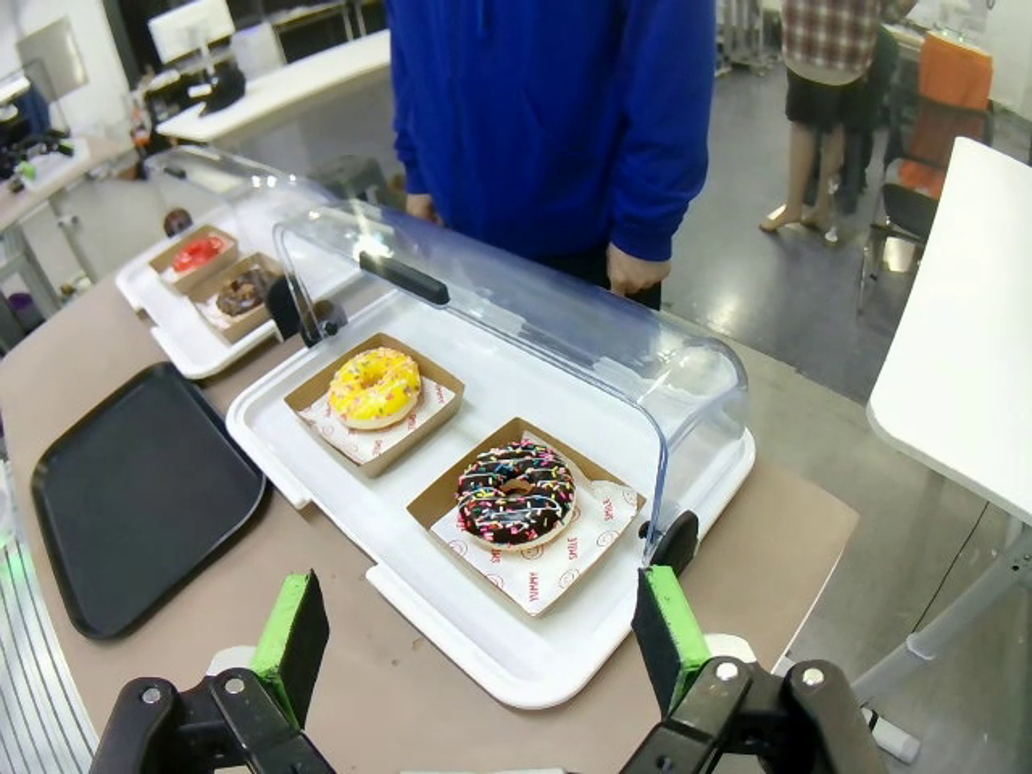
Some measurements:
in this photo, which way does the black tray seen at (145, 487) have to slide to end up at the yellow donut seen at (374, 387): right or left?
right
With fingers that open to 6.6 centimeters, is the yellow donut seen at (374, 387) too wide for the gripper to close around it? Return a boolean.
True
